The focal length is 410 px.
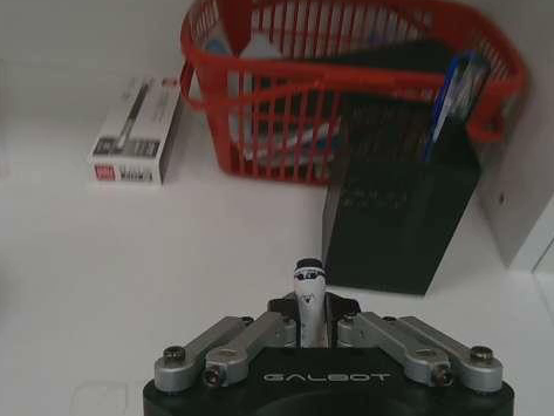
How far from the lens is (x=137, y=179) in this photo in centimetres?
33.9

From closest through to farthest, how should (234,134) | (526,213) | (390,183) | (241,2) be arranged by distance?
(390,183) < (526,213) < (234,134) < (241,2)

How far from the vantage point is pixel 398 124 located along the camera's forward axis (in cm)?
24.6

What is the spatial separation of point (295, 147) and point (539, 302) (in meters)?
0.207

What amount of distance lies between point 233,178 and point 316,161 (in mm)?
75

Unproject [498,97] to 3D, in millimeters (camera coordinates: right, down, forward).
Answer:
(153, -76, 270)

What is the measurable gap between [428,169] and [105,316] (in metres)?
0.215

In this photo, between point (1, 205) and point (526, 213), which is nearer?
point (526, 213)

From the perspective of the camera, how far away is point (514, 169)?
0.288 m

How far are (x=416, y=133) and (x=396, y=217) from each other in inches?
2.08

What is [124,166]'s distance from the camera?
1.093ft

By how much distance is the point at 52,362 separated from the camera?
0.243 meters

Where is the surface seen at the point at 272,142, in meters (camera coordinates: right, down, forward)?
(-0.003, -0.052, 0.319)

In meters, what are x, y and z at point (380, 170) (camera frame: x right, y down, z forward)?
(0.057, -0.021, 0.221)

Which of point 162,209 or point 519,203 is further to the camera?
point 162,209

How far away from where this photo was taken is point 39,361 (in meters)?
0.243

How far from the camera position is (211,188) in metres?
0.346

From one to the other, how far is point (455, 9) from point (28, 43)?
1.431ft

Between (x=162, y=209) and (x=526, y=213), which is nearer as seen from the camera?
(x=526, y=213)

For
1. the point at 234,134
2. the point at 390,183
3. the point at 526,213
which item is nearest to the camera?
the point at 390,183

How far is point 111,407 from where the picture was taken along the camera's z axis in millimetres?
226

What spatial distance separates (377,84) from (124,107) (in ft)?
0.790

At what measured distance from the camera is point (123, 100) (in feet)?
1.279
